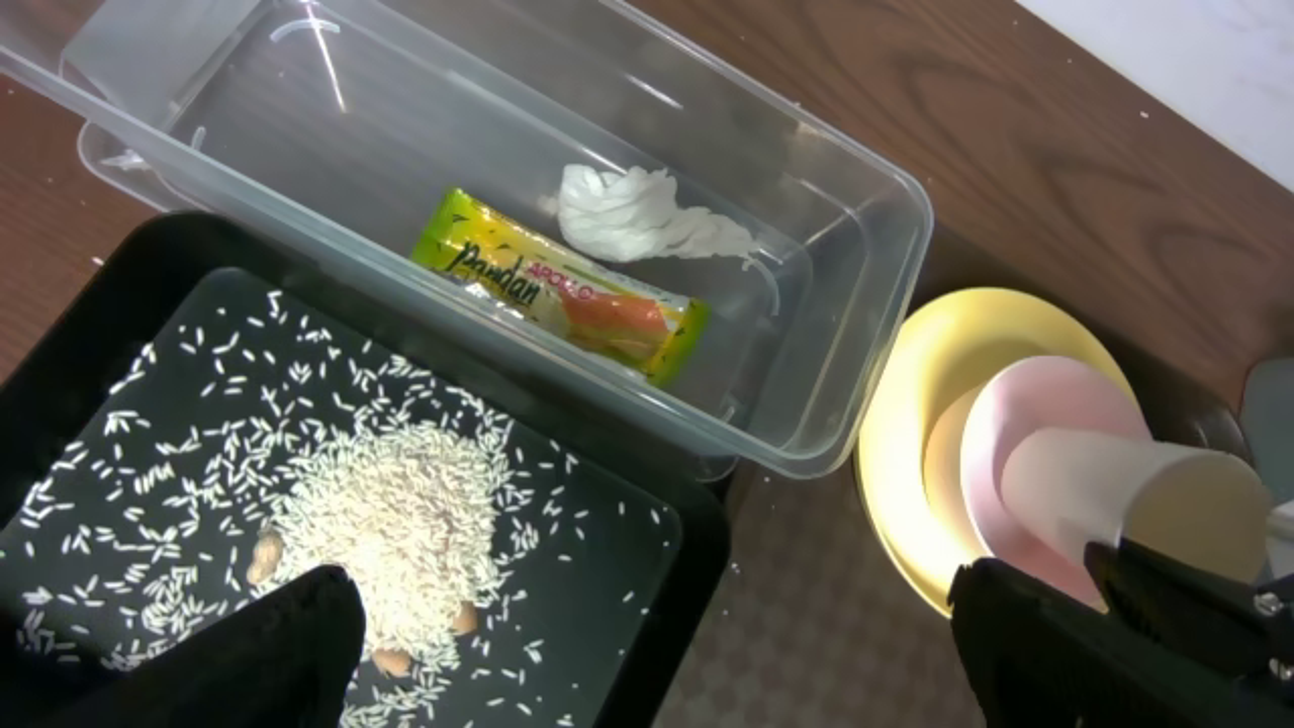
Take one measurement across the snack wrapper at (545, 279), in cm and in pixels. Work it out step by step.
True size ≈ 13.3 cm
Edges: (429, 223), (689, 350)
Apparent size = √((689 − 429)² + (350 − 223)²) = 289 px
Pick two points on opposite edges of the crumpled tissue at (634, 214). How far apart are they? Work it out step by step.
True size ≈ 8.5 cm
Edges: (556, 211), (730, 219)
Apparent size = √((730 − 556)² + (219 − 211)²) = 174 px
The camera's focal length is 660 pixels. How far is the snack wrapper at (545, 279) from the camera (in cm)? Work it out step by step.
Distance = focal length × true size / apparent size = 660 × 13.3 / 289 = 30.4 cm
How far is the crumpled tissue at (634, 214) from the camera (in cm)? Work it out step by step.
Distance = focal length × true size / apparent size = 660 × 8.5 / 174 = 32.2 cm
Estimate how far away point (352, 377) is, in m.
0.29
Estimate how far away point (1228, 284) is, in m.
0.44
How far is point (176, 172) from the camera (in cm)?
20.9
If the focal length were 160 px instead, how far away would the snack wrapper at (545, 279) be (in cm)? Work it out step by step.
Distance = focal length × true size / apparent size = 160 × 13.3 / 289 = 7.4 cm
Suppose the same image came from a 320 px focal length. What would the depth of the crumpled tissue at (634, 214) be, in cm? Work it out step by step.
Distance = focal length × true size / apparent size = 320 × 8.5 / 174 = 15.6 cm
